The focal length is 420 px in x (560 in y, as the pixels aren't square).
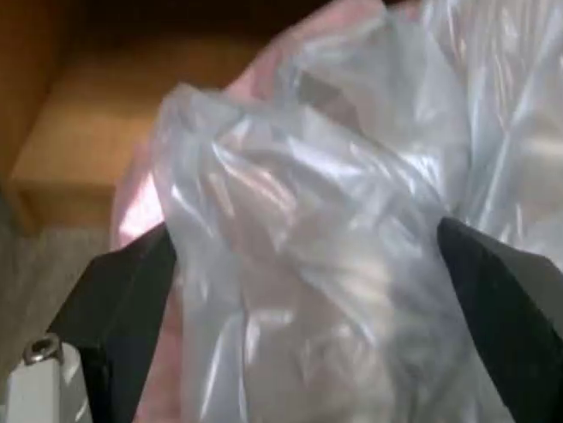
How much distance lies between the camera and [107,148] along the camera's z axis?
0.400m

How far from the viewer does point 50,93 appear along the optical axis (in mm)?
429

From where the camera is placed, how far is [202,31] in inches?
19.58

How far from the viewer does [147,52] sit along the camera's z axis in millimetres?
470

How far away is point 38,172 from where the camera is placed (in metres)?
0.382

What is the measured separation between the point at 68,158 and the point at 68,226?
65 mm

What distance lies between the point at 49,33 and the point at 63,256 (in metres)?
0.171

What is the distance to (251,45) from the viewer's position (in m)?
0.490

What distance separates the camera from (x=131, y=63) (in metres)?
0.460

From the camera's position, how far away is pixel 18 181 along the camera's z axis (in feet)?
1.252

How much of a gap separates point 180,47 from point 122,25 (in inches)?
3.02

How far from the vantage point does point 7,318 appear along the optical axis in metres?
0.382

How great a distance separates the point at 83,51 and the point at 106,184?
15.4 centimetres

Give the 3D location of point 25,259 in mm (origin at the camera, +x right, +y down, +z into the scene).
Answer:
(-256, 36, 411)

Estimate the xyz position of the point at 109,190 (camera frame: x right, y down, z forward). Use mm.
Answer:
(-159, -14, 384)

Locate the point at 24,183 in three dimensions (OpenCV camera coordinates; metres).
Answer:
(-0.237, -0.020, 0.381)
